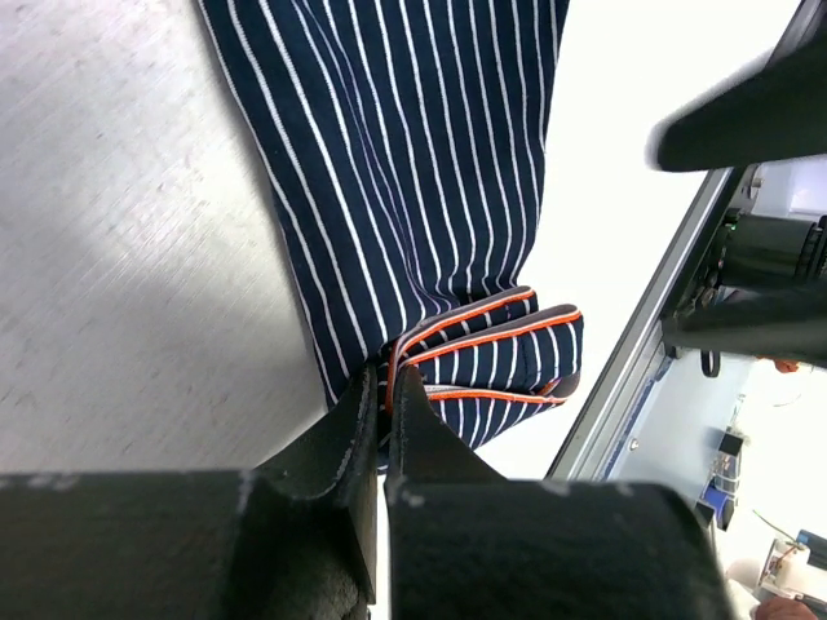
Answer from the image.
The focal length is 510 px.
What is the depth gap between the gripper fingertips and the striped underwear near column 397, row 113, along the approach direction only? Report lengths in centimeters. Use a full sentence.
Depth-wise, along the approach, the striped underwear near column 397, row 113 lies in front of the fingers by 4.1cm.

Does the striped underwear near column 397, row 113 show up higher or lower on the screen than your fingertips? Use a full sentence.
The striped underwear near column 397, row 113 is higher in the 2D image.

